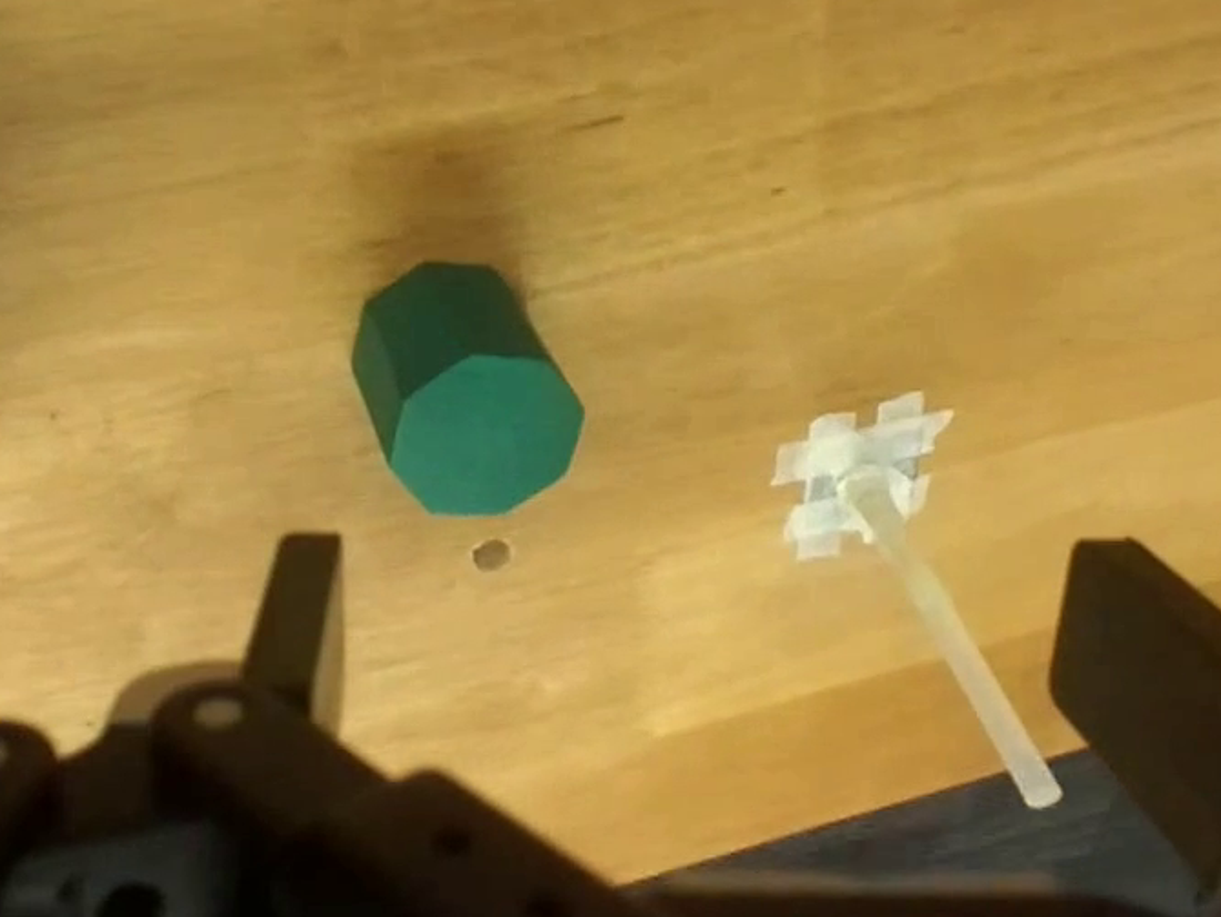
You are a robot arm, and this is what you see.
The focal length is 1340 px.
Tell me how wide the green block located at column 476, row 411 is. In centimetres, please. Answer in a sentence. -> The span of the green block located at column 476, row 411 from edge to edge is 3.6 centimetres.
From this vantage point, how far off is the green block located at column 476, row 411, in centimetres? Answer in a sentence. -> The green block located at column 476, row 411 lies at roughly 25.3 centimetres from the camera.
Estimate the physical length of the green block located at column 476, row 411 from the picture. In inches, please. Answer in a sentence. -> In real life, the green block located at column 476, row 411 is about 2.0 inches long.
